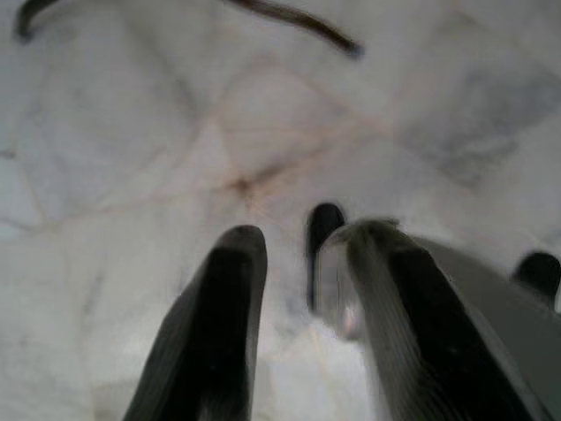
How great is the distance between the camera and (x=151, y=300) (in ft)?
2.154

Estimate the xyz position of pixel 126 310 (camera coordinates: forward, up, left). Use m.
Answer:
(0.659, -0.183, 0.281)

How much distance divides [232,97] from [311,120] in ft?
0.486

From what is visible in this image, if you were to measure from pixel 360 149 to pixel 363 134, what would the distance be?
2.7cm

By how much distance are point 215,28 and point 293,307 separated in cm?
52.4

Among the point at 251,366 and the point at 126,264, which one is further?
the point at 126,264

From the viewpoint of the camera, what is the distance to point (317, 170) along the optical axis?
641 millimetres

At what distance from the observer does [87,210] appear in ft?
2.182

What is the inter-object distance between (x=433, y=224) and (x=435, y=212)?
0.020 metres

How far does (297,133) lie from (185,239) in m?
0.276

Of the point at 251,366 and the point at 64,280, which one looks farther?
the point at 64,280

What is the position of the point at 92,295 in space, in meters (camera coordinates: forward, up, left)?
(0.664, -0.157, 0.346)

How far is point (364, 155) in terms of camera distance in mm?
634

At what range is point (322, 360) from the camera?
633mm

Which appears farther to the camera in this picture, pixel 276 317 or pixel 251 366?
pixel 276 317

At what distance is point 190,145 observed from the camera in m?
0.655

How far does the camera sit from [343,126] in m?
0.638

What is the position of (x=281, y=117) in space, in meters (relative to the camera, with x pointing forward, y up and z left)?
(0.646, 0.167, -0.002)

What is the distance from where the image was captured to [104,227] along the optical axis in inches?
26.09

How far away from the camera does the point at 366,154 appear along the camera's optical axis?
0.634 meters

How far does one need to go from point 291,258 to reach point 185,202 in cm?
21.6
